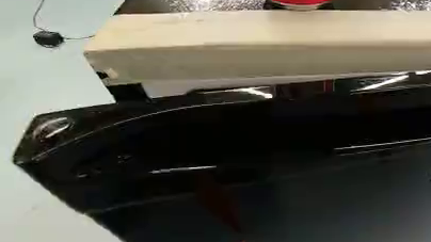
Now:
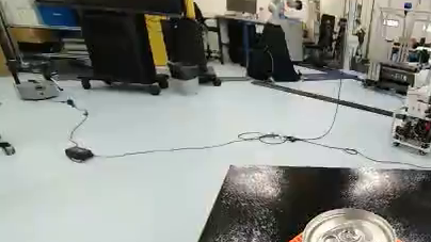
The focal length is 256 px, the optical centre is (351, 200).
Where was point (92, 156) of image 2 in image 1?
[62, 39]
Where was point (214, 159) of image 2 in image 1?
hidden
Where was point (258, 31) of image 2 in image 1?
out of view
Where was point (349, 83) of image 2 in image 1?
out of view
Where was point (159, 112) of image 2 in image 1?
out of view
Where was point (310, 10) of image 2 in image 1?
out of view
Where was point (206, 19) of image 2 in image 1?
out of view
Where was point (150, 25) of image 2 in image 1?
out of view
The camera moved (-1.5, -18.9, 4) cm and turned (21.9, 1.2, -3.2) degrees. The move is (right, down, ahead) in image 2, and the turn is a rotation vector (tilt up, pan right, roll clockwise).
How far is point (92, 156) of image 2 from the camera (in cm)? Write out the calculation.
In image 1: (62, 39)
Lens distortion: too large to triangulate
Depth ~ 183.6 cm
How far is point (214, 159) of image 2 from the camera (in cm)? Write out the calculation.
In image 1: hidden, so can't triangulate
Depth ~ 206.8 cm
